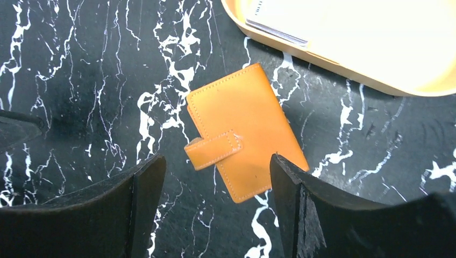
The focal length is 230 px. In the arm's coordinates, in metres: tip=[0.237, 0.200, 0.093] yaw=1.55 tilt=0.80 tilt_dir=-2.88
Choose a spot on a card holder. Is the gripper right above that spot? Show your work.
Card holder: pixel (235, 109)
Spot straight below the gripper: (234, 146)
Error right in the image ≈ -0.001 m
Error up in the image ≈ 0.030 m
Image right, in the arm's axes = (cos(yaw), sin(yaw)) = (cos(1.55), sin(1.55)) = (0.021, 1.000)
Image up, in the arm's axes = (-sin(yaw), cos(yaw)) = (-1.000, 0.021)
Move = error right × image right + error up × image up = -0.001 × (0.021, 1.000) + 0.030 × (-1.000, 0.021) = (-0.030, 0.000) m
Target = tip + move = (0.237, 0.200) + (-0.030, 0.000) = (0.207, 0.200) m
Length of the move = √((-0.030)² + 0.000²) = 0.030 m
Lined up (within 0.02 m)? 0.030 ≥ 0.02, so no
